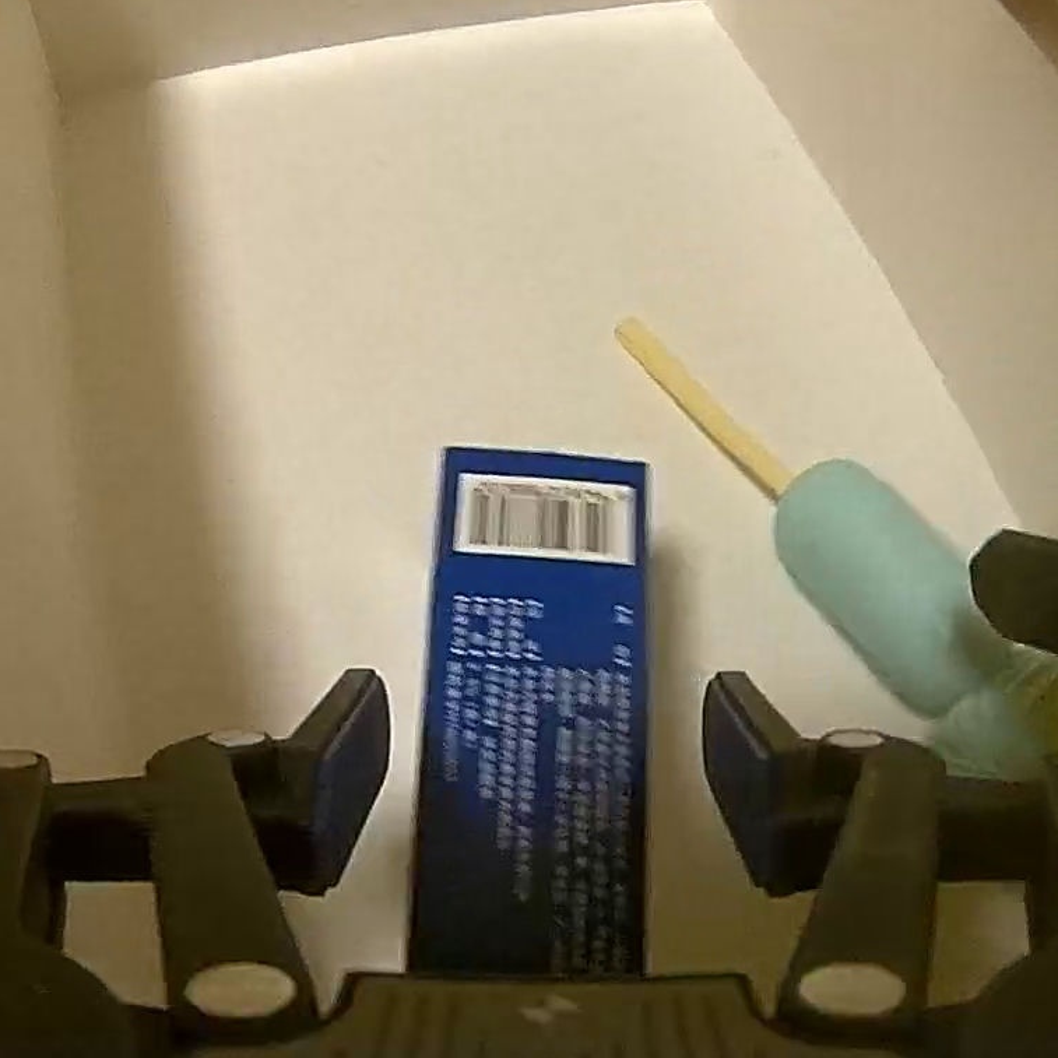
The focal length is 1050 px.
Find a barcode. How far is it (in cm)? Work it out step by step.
Location: (558, 519)
Endpoints: (457, 511), (634, 525)
Apparent span = √((634 - 457)² + (525 - 511)²) = 178 px
True span ≈ 3.2 cm
Depth = focal length · true span / apparent span = 1050 · 3.2 / 178 = 18.9 cm
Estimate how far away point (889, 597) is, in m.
0.228
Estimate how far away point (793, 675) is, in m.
0.245
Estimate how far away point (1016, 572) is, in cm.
17.1
